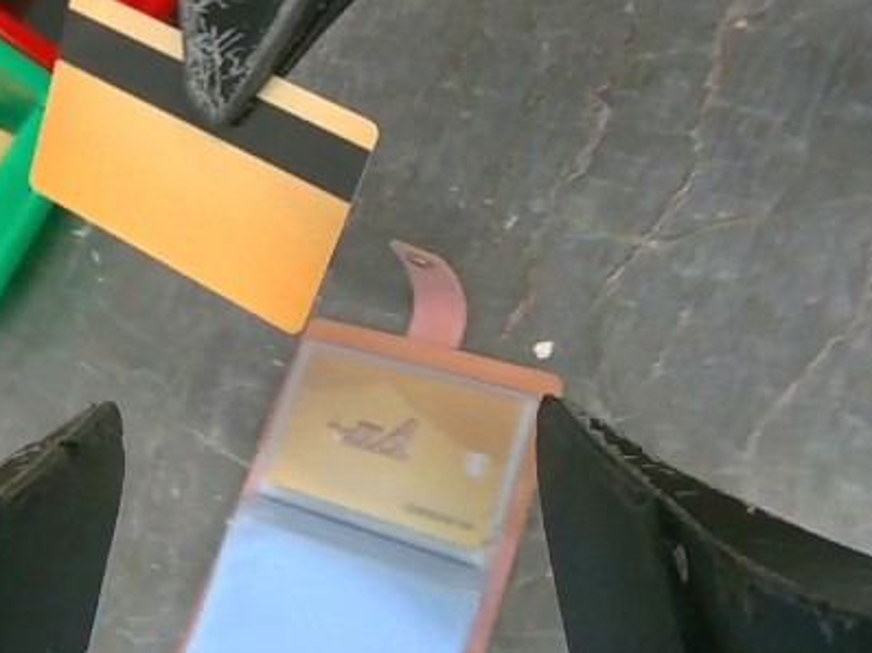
To tow the gold card near column 406, row 445 over to the gold-orange credit card near column 242, row 204, which way should the robot drag it, left or right? left
If the arms must not cross, with one working from the image's left and the other from its right, which object goes to the right arm, the gold-orange credit card near column 242, row 204 or the gold card near column 406, row 445? the gold card
Subtracting the camera distance of the gold-orange credit card near column 242, row 204 from that of the gold card near column 406, row 445, is the result positive or negative? positive
